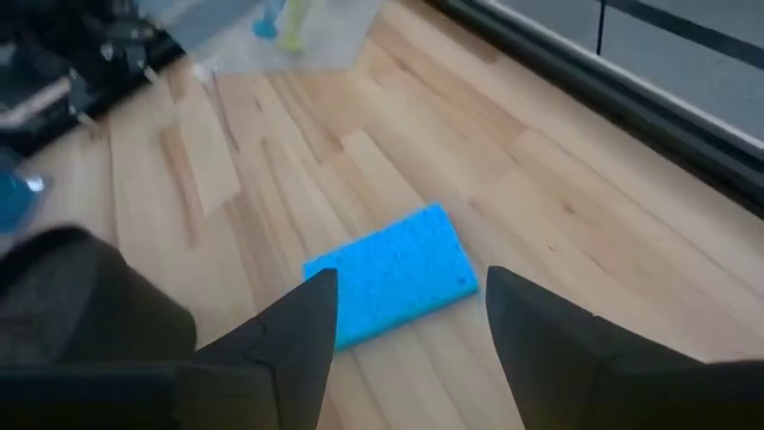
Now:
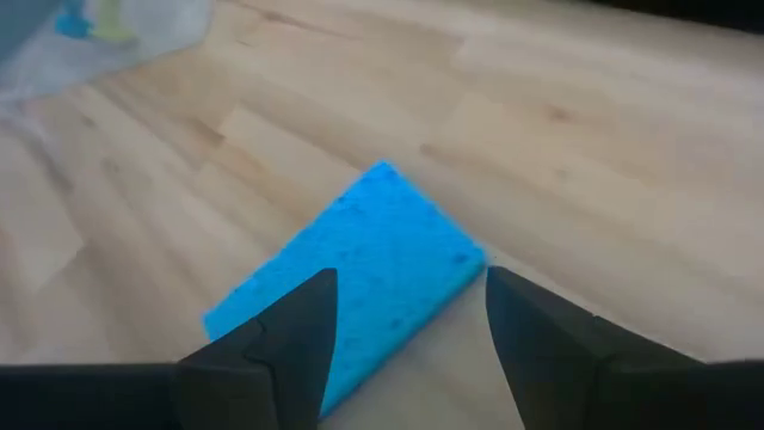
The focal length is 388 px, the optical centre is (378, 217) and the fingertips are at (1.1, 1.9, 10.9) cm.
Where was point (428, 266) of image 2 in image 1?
[442, 278]
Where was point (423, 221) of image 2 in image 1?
[447, 250]
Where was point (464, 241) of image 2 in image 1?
[469, 272]
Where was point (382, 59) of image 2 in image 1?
[466, 126]
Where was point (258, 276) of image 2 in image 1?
[341, 251]
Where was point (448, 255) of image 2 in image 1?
[455, 276]
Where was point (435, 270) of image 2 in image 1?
[444, 282]
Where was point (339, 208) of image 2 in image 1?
[402, 226]
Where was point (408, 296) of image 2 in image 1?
[423, 292]
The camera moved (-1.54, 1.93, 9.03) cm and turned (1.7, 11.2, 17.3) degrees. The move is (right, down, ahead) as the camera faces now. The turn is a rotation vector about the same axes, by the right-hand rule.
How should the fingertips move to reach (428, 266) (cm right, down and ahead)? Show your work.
Match in image 1: (442, 278)
Lens distortion: small
Without the rotation = (442, 278) rotated by (-1.7, -11.2, -17.3) degrees = (384, 278)
Shift in x = 384 - 428 = -44 px
Pixels from centre = 384 - 378 = 6 px
Depth = (focal length · move right - pixels from centre · move ahead) / shift = (388 · (-1.54) - 6 · 9.03) / (-44) = (-597.52 - 54.18) / (-44) = -651.7 / (-44) = 14.8 cm
Right of the camera = (x - centre x) · depth / focal length = (428 - 378) · 14.8 / 388 = 1.9 cm
Down from the camera = (y - centre y) · depth / focal length = (266 - 217) · 14.8 / 388 = 1.9 cm
From the fingertips = (right, down, depth) - fingertips = (1.9, 1.9, 14.8) - (1.1, 1.9, 10.9) = (0.8, 0.0, 3.9) cm
Between the fingers? no
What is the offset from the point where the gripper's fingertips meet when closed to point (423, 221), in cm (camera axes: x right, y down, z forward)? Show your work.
Match in image 1: (447, 250)
Lens distortion: small
Without the rotation = (447, 250) rotated by (-1.7, -11.2, -17.3) degrees = (380, 250)
Shift in x = 380 - 423 = -43 px
Pixels from centre = 380 - 378 = 2 px
Depth = (focal length · move right - pixels from centre · move ahead) / shift = (388 · (-1.54) - 2 · 9.03) / (-43) = (-597.52 - 18.06) / (-43) = -615.58 / (-43) = 14.3 cm
Right of the camera = (x - centre x) · depth / focal length = (423 - 378) · 14.3 / 388 = 1.7 cm
Down from the camera = (y - centre y) · depth / focal length = (221 - 217) · 14.3 / 388 = 0.1 cm
From the fingertips = (right, down, depth) - fingertips = (1.7, 0.1, 14.3) - (1.1, 1.9, 10.9) = (0.6, -1.8, 3.4) cm
Between the fingers? no
